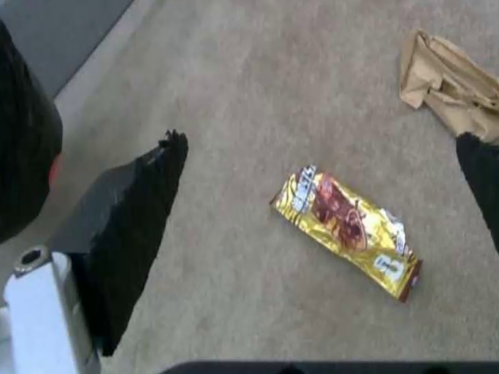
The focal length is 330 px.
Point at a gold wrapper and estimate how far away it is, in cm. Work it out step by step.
Position in the image: (355, 229)
Edge pixels: (287, 180), (418, 273)
Apparent span = sqrt((418 - 287)**2 + (273 - 180)**2) = 161 px
Physical span ~ 18.8 cm
Distance from the camera = focal length * physical span / apparent span = 330 * 18.8 / 161 = 38.5 cm
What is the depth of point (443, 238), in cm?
38.9
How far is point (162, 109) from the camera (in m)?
0.65
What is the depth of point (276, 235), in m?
0.45
